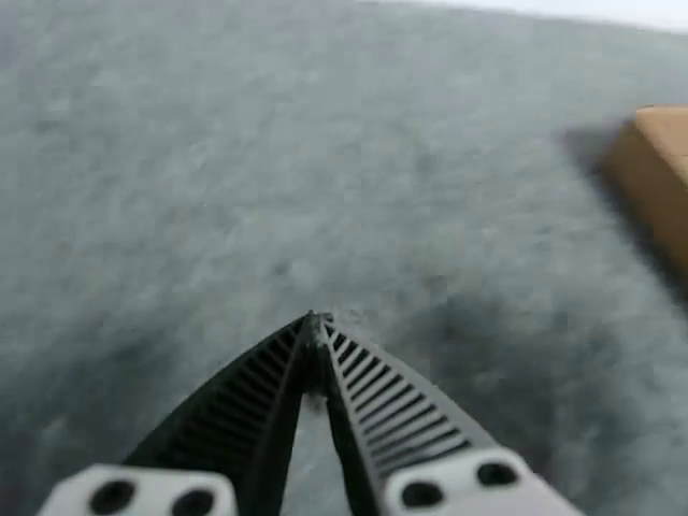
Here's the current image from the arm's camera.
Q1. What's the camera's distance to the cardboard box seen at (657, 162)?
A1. Approximately 26.5 centimetres

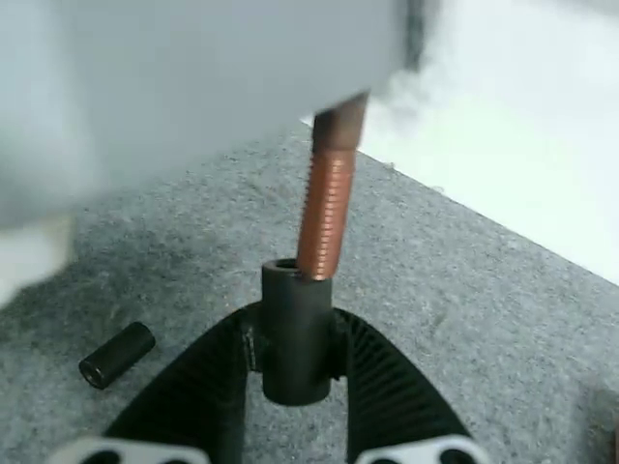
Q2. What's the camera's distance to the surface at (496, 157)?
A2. Approximately 44.1 centimetres

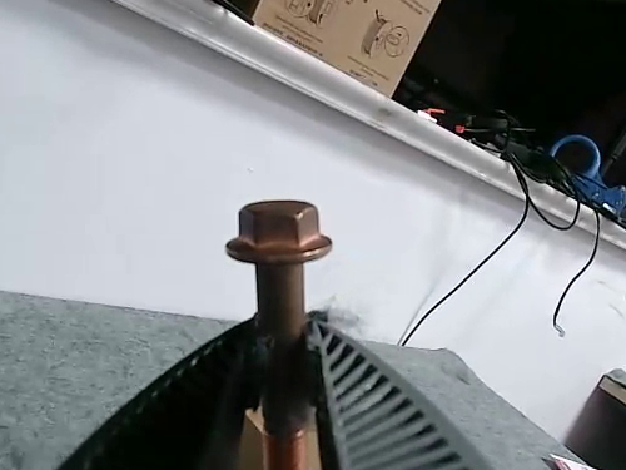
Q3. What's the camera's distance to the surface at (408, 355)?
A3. Approximately 66.9 centimetres

